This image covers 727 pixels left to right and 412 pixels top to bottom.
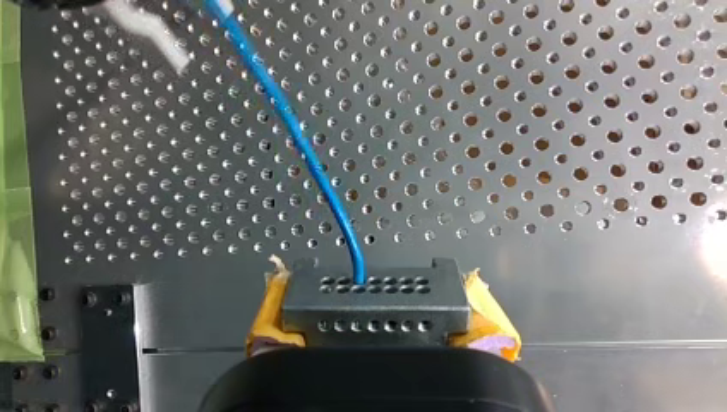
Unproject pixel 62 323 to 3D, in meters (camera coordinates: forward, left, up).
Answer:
(0.399, 0.233, -0.079)

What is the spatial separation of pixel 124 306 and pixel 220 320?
75 millimetres

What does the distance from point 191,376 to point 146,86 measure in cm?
21.3

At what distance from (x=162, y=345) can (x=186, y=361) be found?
0.022 m

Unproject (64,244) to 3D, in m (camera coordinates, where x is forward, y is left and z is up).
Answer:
(0.399, 0.232, -0.018)

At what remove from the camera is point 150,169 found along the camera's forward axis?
38.0 cm

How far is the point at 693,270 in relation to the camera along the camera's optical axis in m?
0.288

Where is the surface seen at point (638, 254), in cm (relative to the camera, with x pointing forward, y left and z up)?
(29.6, -15.6, -2.0)

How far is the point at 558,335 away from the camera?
306 millimetres

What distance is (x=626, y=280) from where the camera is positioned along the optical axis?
297 millimetres

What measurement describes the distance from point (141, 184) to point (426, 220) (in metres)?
0.213

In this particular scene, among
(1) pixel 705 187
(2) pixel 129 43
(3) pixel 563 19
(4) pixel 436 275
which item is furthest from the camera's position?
(2) pixel 129 43

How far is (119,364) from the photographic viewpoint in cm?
38.0

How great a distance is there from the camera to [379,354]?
8.5 centimetres

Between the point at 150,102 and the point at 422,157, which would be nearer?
the point at 422,157

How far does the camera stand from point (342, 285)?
11.5 centimetres

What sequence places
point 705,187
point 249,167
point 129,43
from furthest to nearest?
point 129,43, point 249,167, point 705,187

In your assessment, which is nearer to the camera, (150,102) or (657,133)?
(657,133)

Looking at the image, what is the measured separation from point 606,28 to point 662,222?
11.6cm

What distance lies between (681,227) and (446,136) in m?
0.142

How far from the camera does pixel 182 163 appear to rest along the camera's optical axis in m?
0.373

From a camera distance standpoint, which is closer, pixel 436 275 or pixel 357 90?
pixel 436 275

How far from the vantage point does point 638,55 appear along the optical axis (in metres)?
0.297
